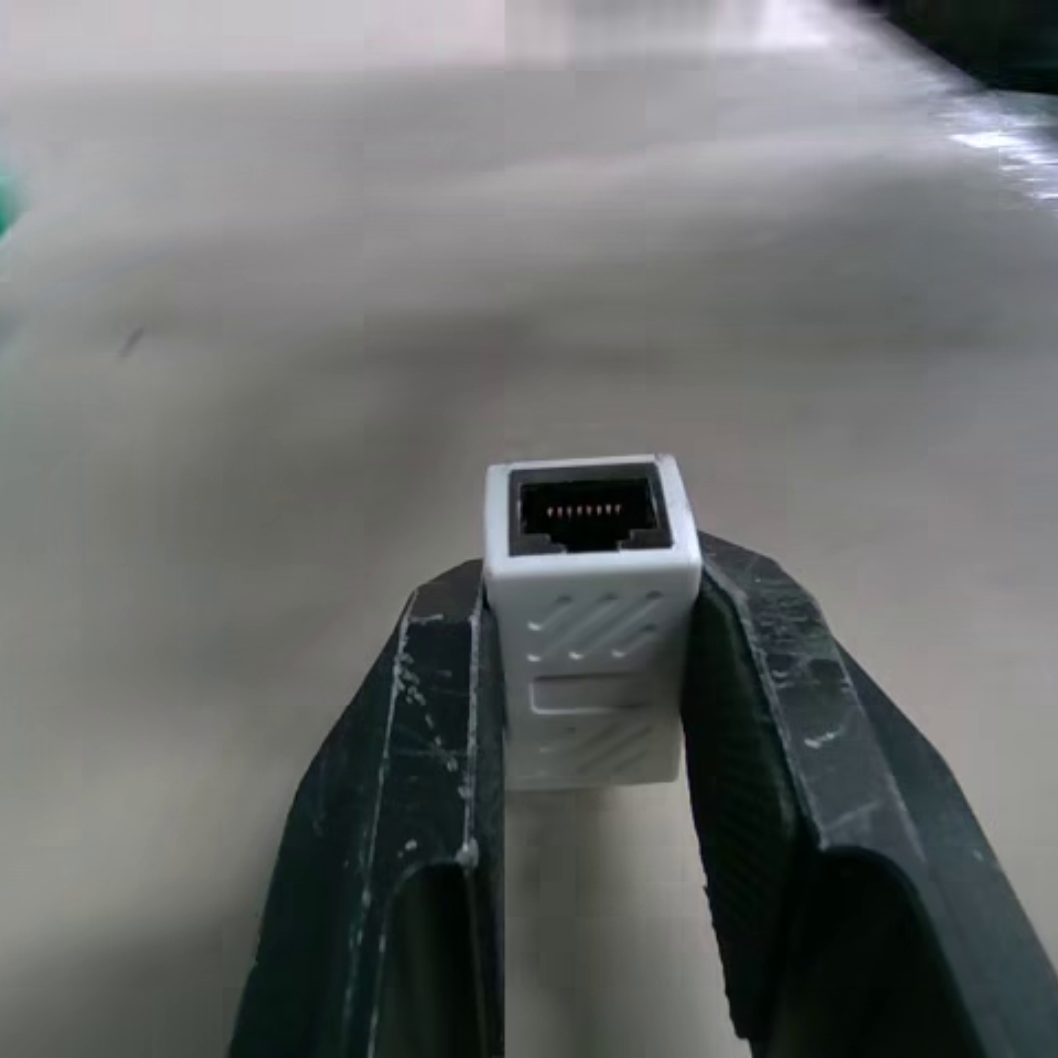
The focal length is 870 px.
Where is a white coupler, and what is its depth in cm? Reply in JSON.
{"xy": [591, 596], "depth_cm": 8.3}
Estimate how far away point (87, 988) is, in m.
0.085
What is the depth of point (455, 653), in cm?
7.4
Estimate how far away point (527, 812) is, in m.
0.096
